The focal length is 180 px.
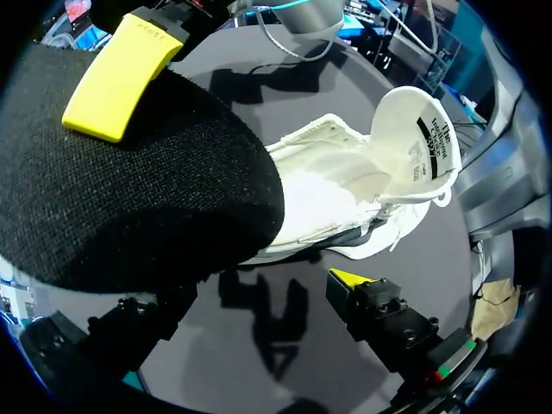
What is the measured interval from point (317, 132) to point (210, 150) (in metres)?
0.083

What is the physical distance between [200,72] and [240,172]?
0.419 meters

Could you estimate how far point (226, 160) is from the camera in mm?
69

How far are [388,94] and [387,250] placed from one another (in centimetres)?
19.1

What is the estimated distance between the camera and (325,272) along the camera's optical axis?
0.616ft

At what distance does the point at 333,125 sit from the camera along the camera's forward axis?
10.9cm

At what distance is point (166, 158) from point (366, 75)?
51.1 centimetres

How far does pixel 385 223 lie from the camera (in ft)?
0.502

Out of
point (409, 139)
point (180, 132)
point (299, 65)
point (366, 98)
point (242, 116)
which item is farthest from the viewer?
point (299, 65)

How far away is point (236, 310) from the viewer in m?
0.174

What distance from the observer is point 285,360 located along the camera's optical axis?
0.152 meters

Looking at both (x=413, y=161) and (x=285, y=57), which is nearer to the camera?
(x=413, y=161)

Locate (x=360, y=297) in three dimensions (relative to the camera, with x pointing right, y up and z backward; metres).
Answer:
(0.040, -0.040, -0.067)

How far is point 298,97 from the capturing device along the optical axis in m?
0.280

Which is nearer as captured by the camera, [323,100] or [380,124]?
[380,124]

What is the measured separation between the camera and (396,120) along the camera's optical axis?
81 mm

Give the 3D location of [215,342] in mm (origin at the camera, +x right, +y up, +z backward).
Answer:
(-63, -156, -159)
